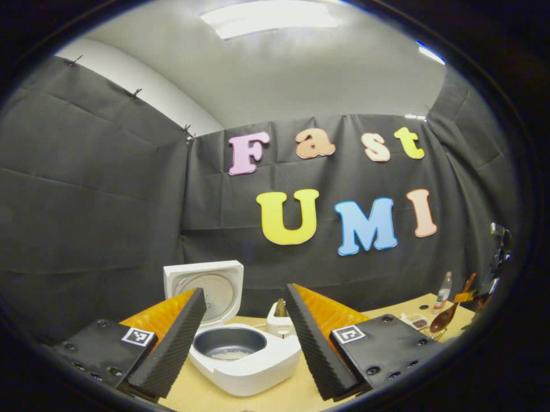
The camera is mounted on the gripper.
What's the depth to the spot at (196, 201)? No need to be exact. 1.14 meters
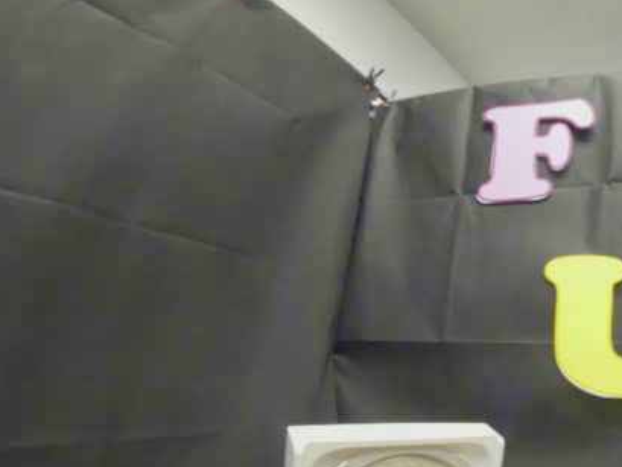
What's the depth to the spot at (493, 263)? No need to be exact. 1.03 meters
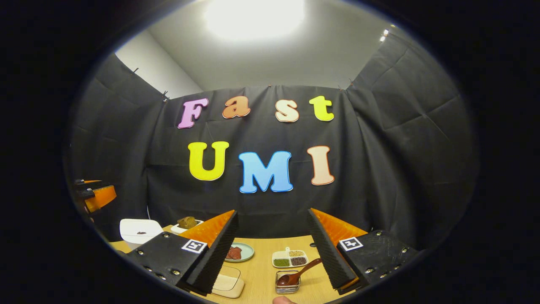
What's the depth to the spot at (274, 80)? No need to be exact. 2.20 meters
